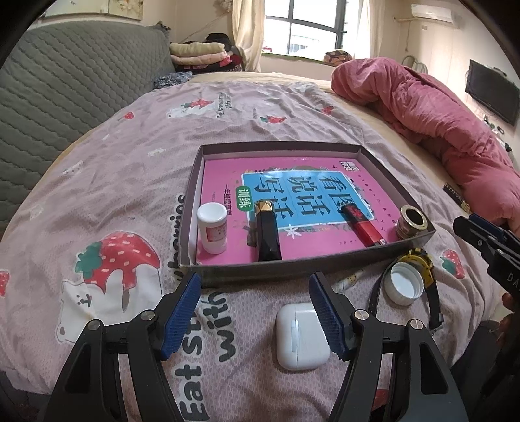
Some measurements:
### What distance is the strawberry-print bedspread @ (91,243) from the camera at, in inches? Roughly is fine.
I'd estimate 7 in.

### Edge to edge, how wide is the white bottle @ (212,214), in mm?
My estimate is 25 mm.

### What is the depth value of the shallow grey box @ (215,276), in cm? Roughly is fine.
Roughly 16 cm.

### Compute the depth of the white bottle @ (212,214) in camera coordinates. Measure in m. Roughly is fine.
Depth: 0.17 m.

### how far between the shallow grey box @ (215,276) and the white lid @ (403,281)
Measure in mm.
That's roughly 208 mm.

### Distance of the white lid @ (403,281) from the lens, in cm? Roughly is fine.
I'd say 18 cm.

